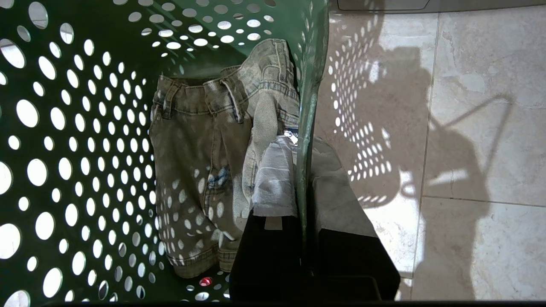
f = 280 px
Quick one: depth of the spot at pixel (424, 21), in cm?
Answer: about 56.6 centimeters
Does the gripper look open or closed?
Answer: It looks mostly closed, with its fingers close together around the green rim.
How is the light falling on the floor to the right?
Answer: Bright, with distinct shadows
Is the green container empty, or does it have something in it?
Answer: It has clothing in it
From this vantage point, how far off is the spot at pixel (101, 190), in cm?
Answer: about 20.4 centimeters
